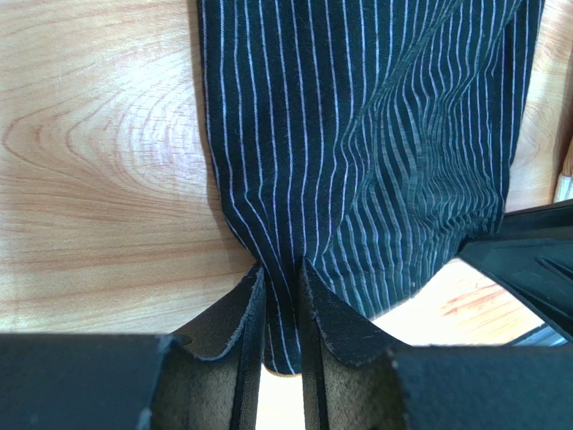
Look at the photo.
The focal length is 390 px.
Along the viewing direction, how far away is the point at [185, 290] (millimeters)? About 136 mm
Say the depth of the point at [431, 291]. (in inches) About 9.1 in
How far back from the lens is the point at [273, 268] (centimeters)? About 14.2 cm
